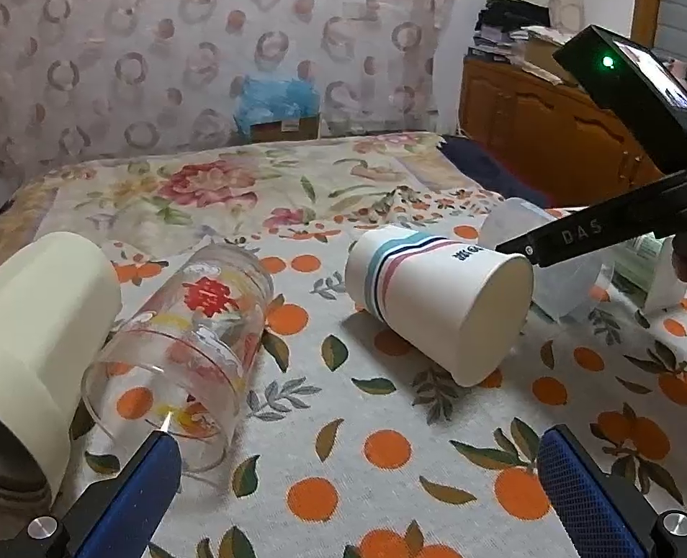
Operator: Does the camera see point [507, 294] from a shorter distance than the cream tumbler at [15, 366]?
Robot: No.
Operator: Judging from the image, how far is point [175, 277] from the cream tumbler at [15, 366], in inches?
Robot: 3.5 in.
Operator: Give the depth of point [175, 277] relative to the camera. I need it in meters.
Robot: 0.199 m.
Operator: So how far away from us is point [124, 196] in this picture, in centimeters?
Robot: 105.1 cm.
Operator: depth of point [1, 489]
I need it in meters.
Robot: 0.142 m.
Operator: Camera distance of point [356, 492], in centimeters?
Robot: 17.0 cm.
